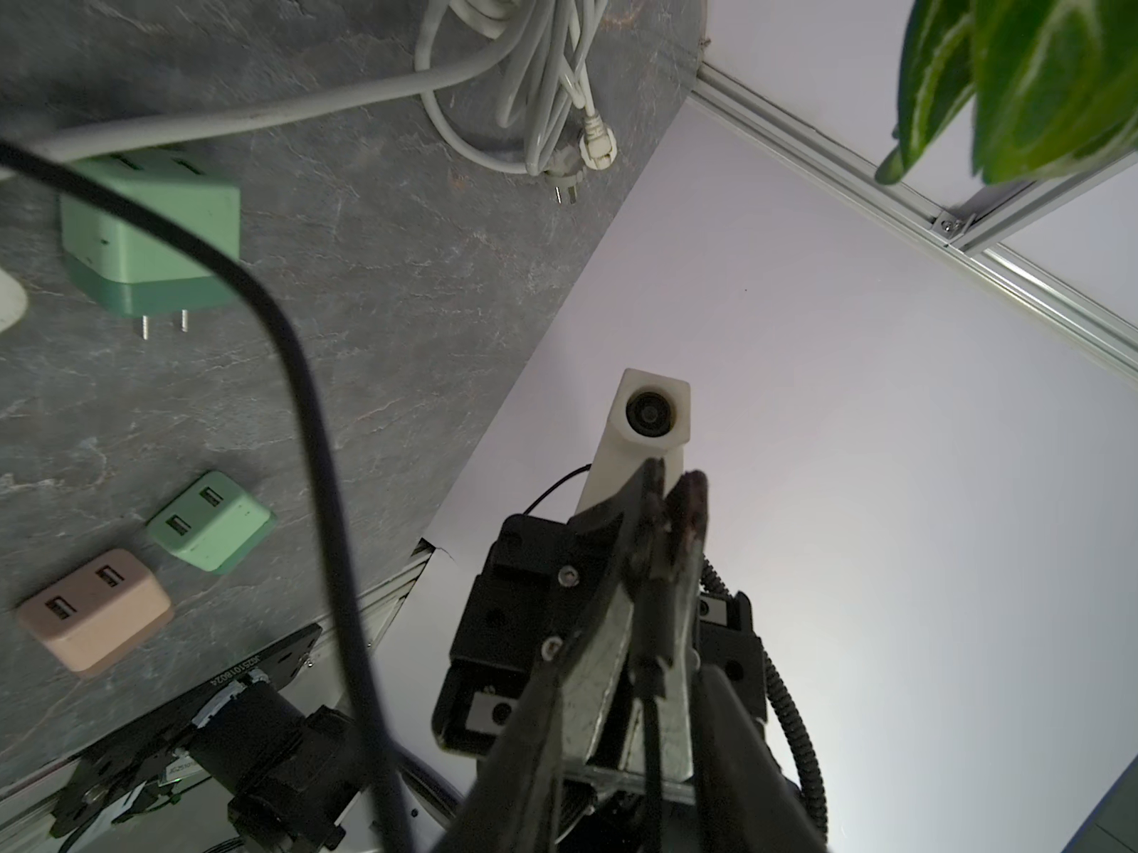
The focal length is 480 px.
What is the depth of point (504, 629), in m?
0.146
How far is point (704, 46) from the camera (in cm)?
56.4
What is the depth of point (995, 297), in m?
0.615
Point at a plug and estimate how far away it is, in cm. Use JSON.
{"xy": [101, 612], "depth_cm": 21.8}
